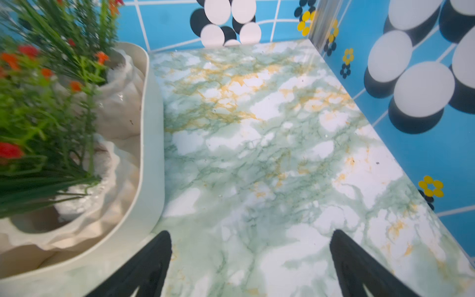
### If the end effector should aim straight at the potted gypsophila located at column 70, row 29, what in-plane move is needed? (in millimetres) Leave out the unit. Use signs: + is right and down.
[-175, -110]

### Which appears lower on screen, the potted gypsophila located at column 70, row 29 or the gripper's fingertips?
the gripper's fingertips

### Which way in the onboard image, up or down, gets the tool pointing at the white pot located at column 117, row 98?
up

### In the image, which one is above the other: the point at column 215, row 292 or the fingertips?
the fingertips

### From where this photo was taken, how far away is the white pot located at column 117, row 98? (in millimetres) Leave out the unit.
200

